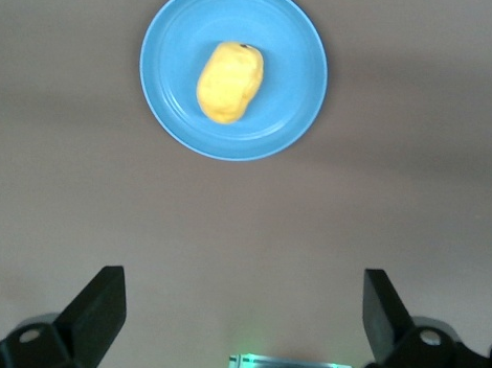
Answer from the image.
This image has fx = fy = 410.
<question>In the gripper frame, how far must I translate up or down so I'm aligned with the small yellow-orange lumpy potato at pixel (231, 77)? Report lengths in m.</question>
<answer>up: 0.082 metres</answer>
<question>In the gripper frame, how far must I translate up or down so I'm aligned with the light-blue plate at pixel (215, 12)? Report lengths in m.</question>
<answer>up: 0.152 metres</answer>
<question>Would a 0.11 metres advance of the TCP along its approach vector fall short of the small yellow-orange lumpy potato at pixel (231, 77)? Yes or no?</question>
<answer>yes</answer>
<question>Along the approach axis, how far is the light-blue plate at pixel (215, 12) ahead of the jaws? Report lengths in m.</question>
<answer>0.281 metres</answer>
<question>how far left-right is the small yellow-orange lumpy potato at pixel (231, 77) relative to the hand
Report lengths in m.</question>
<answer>left: 0.029 metres</answer>
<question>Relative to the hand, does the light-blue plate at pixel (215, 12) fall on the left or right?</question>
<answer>left</answer>
